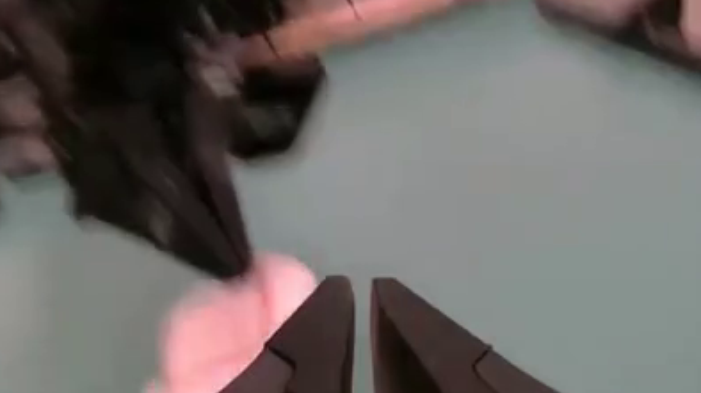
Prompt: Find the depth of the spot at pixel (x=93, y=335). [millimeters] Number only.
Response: 347

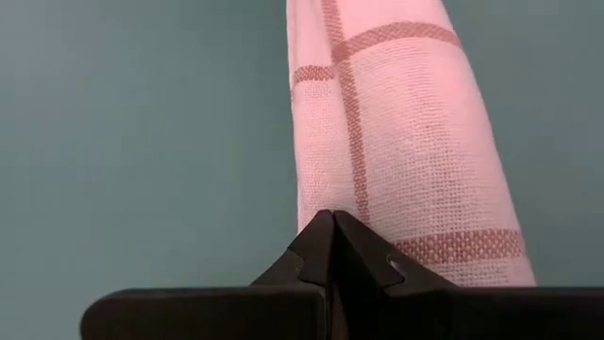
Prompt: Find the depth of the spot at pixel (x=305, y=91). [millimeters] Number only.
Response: 112

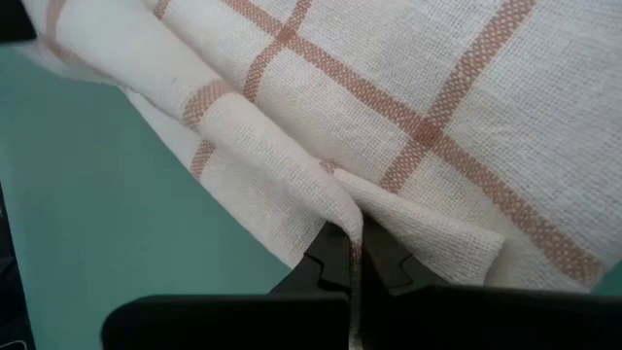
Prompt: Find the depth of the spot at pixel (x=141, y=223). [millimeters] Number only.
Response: 170

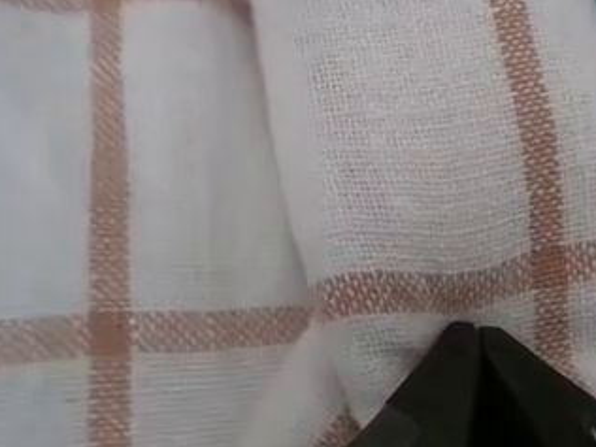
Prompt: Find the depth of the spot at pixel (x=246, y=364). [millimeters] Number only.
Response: 115

